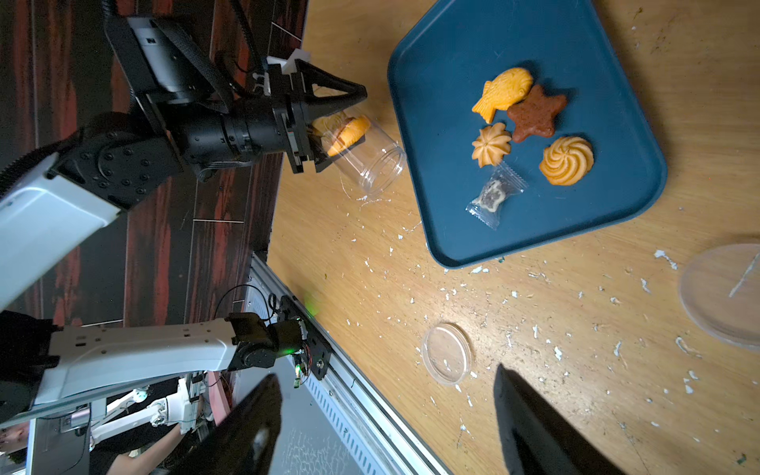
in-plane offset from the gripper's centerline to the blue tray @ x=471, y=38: 9.9 cm to the right, 14.2 cm up
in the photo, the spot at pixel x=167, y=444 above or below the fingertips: below
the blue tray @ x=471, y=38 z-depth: 31.4 cm
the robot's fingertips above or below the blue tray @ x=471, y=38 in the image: below
